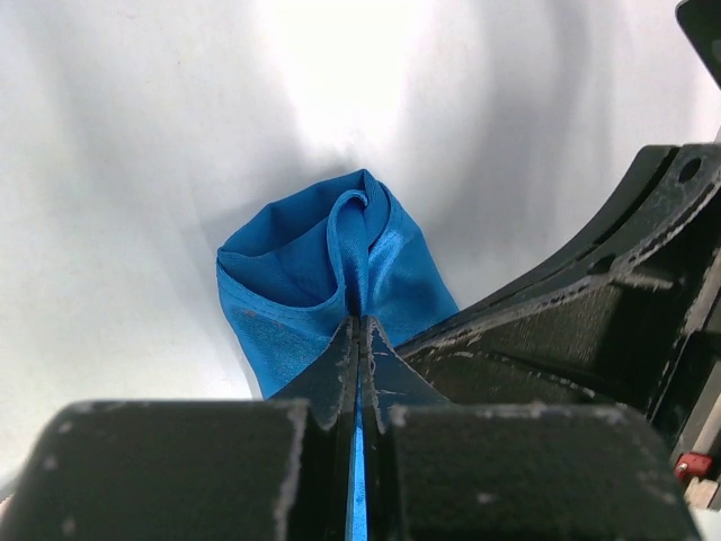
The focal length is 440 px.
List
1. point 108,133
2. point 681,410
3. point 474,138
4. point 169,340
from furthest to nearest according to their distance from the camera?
point 474,138, point 169,340, point 108,133, point 681,410

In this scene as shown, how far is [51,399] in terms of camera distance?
5.97 inches

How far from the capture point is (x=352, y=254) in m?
0.148

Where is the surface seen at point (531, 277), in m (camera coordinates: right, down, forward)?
(0.058, 0.001, 0.153)

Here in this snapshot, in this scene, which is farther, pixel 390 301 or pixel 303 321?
pixel 390 301

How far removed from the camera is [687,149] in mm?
125

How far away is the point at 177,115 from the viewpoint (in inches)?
5.72

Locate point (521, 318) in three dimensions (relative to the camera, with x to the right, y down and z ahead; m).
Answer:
(0.049, 0.014, 0.138)

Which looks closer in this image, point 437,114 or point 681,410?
point 681,410

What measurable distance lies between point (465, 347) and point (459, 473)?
11.7 centimetres

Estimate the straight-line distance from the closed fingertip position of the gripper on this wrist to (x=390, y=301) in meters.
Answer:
0.023

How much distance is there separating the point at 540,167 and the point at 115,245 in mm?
178

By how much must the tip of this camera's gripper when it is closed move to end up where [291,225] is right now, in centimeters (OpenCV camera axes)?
(-2.5, -3.5, 1.3)

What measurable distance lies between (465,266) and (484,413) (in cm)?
17.2

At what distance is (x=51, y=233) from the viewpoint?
0.140 meters

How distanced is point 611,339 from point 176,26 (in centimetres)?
16.7

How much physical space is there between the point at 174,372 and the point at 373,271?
84 mm

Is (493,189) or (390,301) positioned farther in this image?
(493,189)

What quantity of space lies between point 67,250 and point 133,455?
0.139 metres

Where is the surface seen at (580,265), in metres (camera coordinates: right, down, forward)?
(0.068, -0.003, 0.137)

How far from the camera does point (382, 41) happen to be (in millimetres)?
162

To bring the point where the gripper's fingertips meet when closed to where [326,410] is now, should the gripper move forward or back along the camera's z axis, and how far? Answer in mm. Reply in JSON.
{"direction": "back", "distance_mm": 76}

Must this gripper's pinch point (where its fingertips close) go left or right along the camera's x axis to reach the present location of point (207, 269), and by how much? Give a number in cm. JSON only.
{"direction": "left", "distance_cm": 5.5}

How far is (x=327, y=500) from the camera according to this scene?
57 mm

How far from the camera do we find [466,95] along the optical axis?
0.180 meters

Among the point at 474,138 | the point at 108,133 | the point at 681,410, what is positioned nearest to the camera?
the point at 681,410

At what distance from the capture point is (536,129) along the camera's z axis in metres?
0.196
